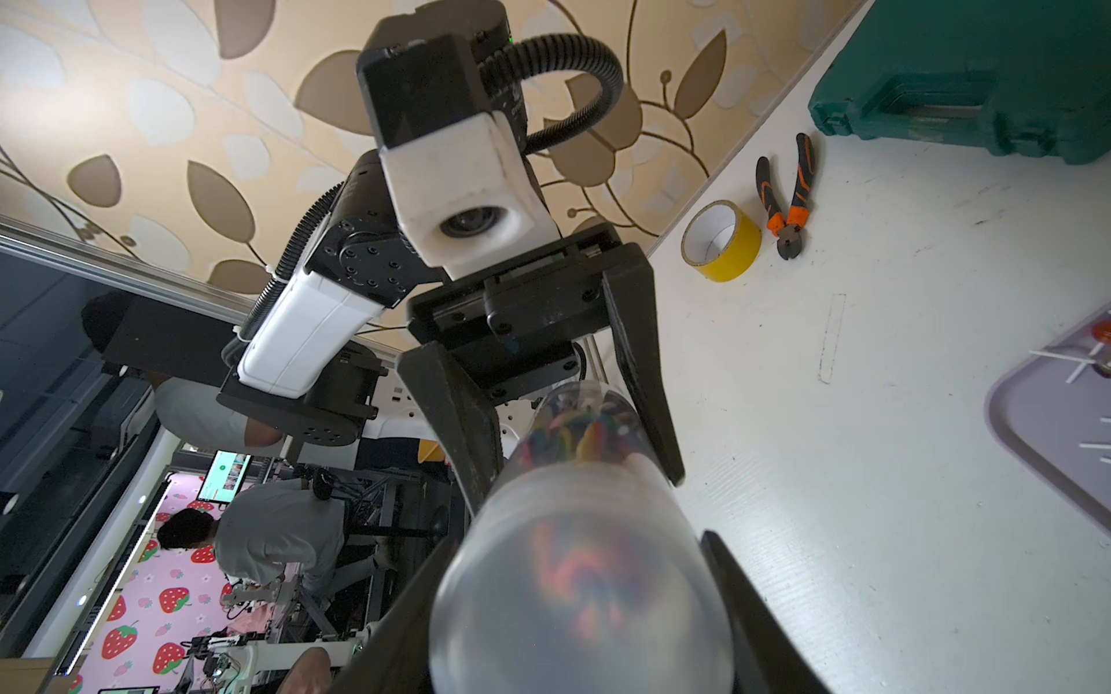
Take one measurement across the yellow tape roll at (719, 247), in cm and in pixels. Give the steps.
Actual size ≈ 9.9 cm
Edge pixels: (693, 218), (747, 268)
Size in pixels = √((747 − 693)² + (268 − 218)²) = 74 px
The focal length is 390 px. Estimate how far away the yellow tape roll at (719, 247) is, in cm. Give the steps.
Distance = focal length × actual size ÷ size in pixels = 390 × 9.9 ÷ 74 = 52.2 cm
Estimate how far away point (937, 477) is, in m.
0.297
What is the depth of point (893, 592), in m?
0.298
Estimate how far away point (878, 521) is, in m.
0.317
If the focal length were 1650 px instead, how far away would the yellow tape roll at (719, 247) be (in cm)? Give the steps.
Distance = focal length × actual size ÷ size in pixels = 1650 × 9.9 ÷ 74 = 220.7 cm
